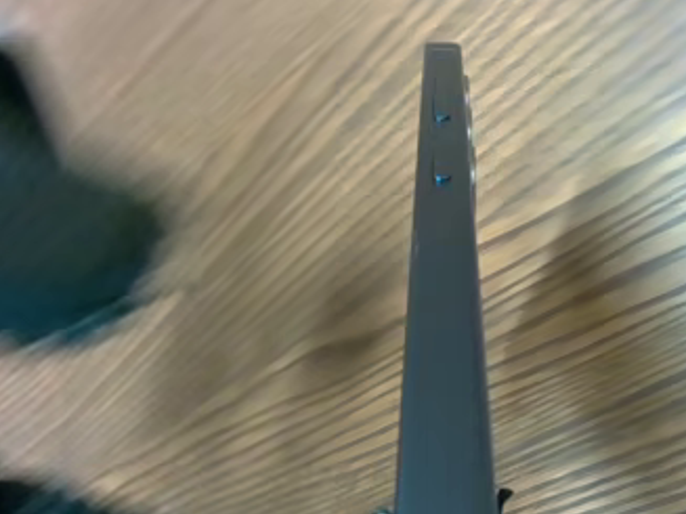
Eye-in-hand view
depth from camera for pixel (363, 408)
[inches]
10.2in
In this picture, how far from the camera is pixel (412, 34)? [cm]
28.2cm
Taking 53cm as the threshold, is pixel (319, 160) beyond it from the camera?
nope
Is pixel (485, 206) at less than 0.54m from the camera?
yep
